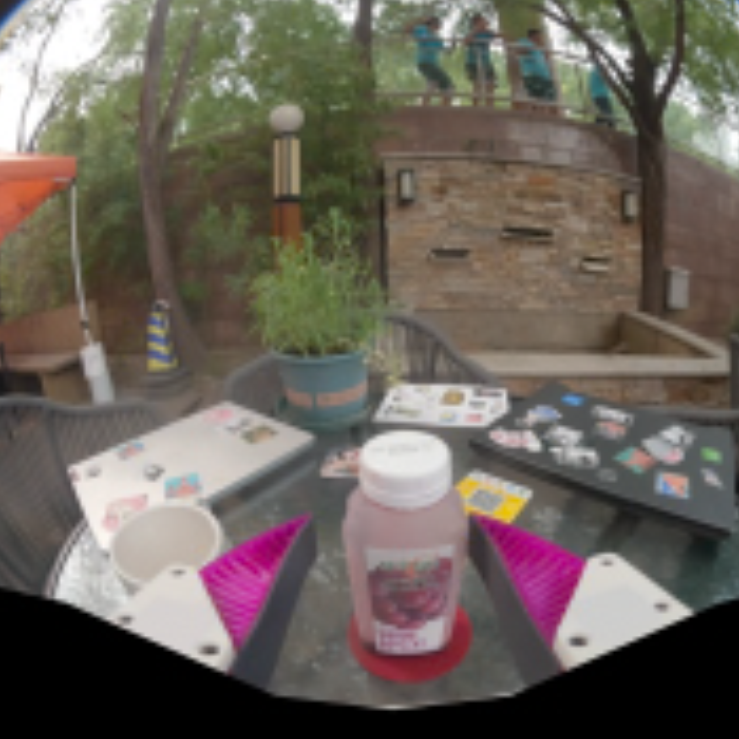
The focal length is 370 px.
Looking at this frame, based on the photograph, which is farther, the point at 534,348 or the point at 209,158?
the point at 534,348

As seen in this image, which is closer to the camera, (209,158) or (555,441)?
(555,441)

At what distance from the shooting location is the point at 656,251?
110.51 inches

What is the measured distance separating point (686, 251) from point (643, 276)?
775 millimetres

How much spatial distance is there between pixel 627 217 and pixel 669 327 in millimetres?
1383

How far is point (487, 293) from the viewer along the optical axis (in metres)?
3.232

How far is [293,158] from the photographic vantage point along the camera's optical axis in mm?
2203

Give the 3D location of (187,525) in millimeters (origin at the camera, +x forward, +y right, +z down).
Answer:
(234, -138, 115)

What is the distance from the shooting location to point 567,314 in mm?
3167

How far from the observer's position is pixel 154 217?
258.4 centimetres

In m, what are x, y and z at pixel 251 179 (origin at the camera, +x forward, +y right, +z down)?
(2.731, -1.031, -1.612)

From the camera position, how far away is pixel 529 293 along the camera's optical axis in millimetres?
3191

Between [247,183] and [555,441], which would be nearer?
[555,441]

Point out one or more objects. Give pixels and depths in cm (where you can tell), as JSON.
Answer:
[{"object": "potted plant", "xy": [323, 314], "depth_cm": 50.6}, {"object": "pink cup", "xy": [166, 542], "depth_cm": 22.6}, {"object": "dark board", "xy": [618, 453], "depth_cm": 36.9}, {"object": "bottle", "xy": [407, 546], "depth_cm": 13.9}, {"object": "silver laptop", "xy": [192, 453], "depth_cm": 44.5}, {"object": "desk", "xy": [306, 513]}]

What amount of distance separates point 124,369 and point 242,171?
2428 millimetres

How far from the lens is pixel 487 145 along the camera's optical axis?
9.418 feet

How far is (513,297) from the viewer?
322.2cm

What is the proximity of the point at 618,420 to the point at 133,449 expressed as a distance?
27.90 inches
